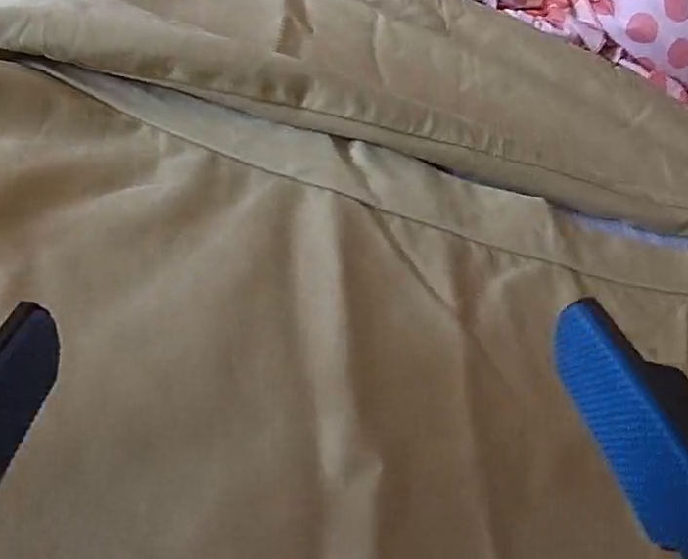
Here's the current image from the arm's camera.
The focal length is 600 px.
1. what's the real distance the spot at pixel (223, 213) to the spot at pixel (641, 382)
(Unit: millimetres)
They're about 144 millimetres apart.
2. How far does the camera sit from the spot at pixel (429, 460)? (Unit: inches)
Around 6.6 inches.
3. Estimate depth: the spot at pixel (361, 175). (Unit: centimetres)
23.0 centimetres from the camera.
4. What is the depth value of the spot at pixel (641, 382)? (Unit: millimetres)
It's 88 millimetres away.
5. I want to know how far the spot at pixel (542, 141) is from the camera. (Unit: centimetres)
Approximately 28.9 centimetres.
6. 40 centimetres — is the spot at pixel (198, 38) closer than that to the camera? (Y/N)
Y
